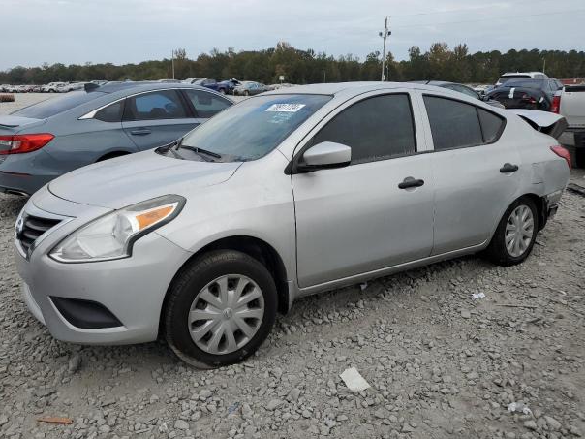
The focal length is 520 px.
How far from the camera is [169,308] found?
278 cm

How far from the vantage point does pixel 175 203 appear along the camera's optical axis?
9.29ft

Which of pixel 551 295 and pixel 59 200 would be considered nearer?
pixel 59 200

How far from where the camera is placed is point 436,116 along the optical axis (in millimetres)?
3978

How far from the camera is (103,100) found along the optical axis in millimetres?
6170

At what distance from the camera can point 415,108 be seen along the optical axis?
386 cm

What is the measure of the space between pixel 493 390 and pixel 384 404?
0.63 metres

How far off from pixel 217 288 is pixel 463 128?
243 centimetres

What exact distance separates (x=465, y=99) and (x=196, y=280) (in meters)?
2.75

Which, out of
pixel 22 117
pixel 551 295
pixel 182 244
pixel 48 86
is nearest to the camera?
pixel 182 244

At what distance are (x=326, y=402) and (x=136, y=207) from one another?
146 cm

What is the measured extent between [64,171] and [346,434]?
4.51 m

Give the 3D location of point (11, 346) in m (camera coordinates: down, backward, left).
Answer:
(0.81, -3.29, 1.79)

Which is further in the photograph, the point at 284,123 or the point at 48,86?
the point at 48,86

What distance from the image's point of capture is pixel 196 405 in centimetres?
274

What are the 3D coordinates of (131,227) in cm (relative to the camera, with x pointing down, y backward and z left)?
(4, -271, 84)

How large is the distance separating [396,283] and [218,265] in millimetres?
1903

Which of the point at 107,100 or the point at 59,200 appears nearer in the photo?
the point at 59,200

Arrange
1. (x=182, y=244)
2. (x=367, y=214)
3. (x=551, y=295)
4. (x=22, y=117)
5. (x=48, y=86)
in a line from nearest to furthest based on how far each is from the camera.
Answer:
(x=182, y=244), (x=367, y=214), (x=551, y=295), (x=22, y=117), (x=48, y=86)

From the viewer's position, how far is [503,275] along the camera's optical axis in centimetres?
440

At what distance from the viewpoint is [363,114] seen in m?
3.61

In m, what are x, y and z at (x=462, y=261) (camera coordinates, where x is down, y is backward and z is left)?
(0.38, -4.71, -1.54)

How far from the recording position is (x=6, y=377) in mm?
2990
